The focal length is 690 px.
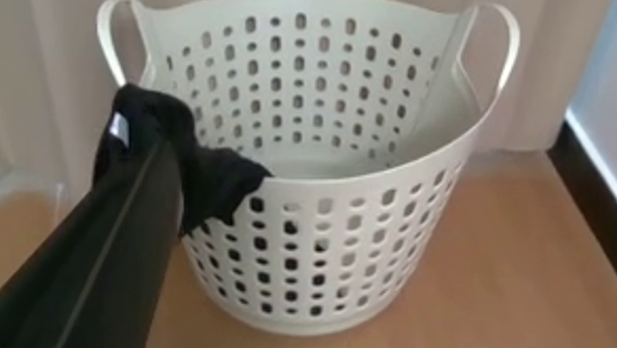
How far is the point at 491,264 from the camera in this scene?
1.025 metres

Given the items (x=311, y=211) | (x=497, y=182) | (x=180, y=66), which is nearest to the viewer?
(x=311, y=211)

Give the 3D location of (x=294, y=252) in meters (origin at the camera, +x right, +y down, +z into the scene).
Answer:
(-0.013, 0.085, 0.746)

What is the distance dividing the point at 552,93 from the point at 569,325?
1.240 ft

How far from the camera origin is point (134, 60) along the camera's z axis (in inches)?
32.94

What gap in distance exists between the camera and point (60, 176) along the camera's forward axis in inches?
41.39

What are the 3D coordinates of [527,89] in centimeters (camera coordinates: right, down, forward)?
(35.4, -13.6, 108.0)

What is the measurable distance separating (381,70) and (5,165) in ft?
1.926

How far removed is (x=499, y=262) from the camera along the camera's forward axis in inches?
40.54

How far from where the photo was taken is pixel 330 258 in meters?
0.764

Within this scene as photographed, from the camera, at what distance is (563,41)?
1.013 meters

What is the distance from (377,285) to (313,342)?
0.442ft

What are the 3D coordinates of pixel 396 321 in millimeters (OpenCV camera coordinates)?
(124, 206, 941)

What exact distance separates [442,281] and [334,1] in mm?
430

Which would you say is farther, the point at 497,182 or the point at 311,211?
the point at 497,182

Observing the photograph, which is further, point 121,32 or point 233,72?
point 233,72

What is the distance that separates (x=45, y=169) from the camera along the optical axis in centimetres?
106.8

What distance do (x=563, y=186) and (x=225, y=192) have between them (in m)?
0.727

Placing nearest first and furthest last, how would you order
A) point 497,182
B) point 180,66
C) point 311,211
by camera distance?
point 311,211 → point 180,66 → point 497,182

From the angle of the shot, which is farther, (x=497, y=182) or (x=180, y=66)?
(x=497, y=182)

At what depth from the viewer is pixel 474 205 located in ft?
3.663

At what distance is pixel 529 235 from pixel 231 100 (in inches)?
20.20

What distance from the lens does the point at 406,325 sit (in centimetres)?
93.6
